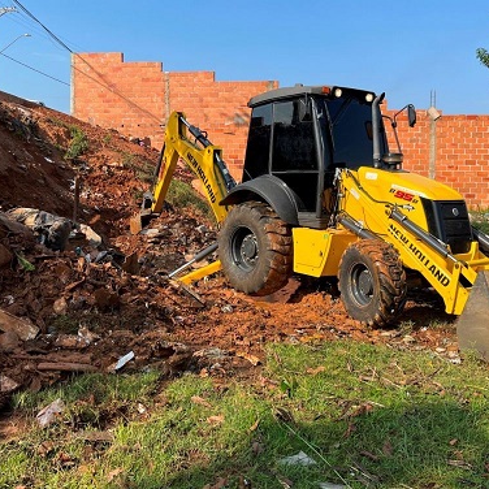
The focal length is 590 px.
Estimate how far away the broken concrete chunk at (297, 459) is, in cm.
308.2
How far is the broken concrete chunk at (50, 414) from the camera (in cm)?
355.5
